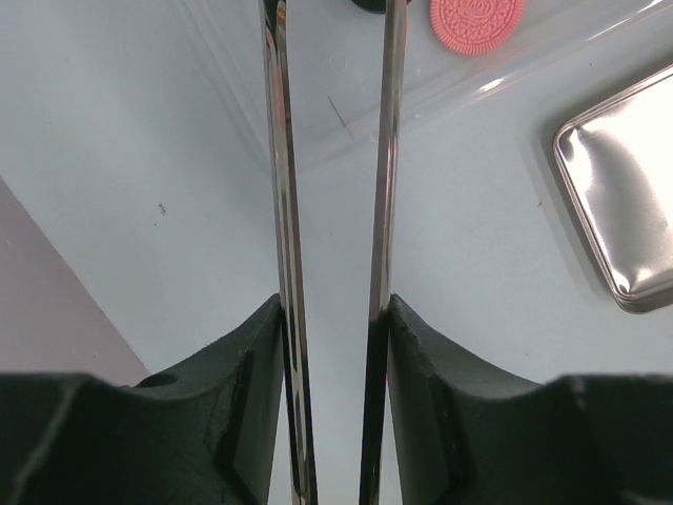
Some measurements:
Could you tell me how far to the left or right the shiny metal lid at (613, 152) is from the fingers?
A. left by 15 cm
B. right by 15 cm
Answer:
B. right by 15 cm
is the round pink embossed cookie at (470, 26) more right than the gripper fingers
A. Yes
B. No
Answer:
A. Yes
how far do the fingers have to go forward to get to the round pink embossed cookie at (470, 26)
A. 13 cm
B. 9 cm
Answer:
A. 13 cm
